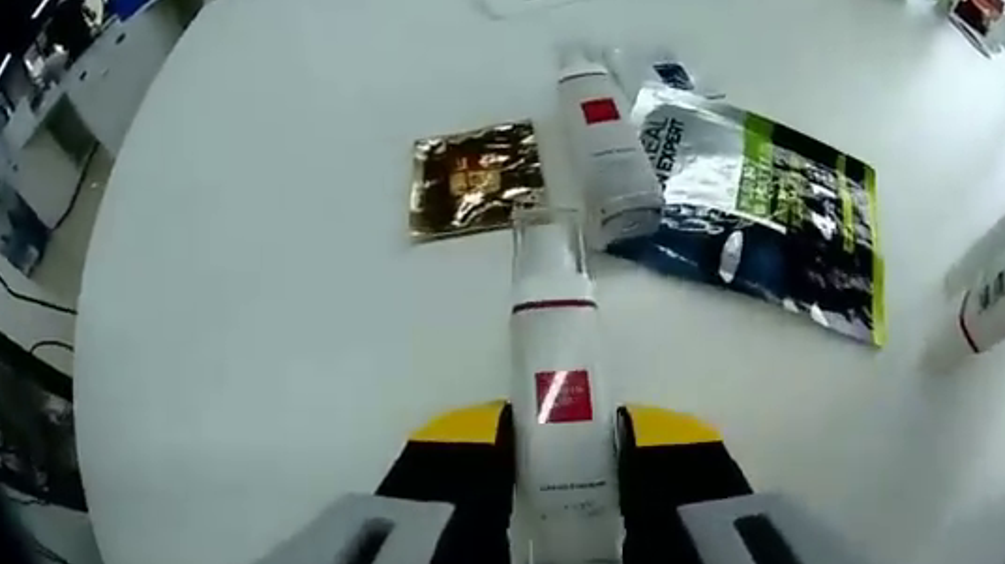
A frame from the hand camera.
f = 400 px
Looking at the picture, what's the actual width of the gold sachet?
Looks like 65 millimetres.
Which object has the greater depth, the white pump bottle or the round white worktop?
The round white worktop is the farther one.
Please compute the straight-line distance between the round white worktop near x=284, y=192 and the white pump bottle near x=559, y=407.
About 195 millimetres.
